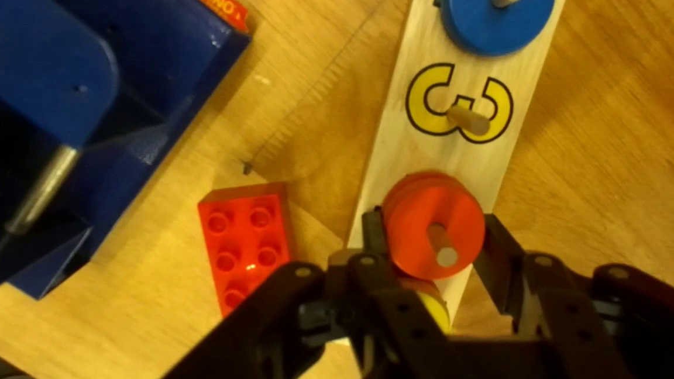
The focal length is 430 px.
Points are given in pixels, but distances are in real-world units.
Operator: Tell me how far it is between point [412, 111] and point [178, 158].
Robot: roughly 3.8 inches
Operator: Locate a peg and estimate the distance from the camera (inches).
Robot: [446, 256], 5.7 inches
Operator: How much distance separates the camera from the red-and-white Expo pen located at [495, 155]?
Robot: not in frame
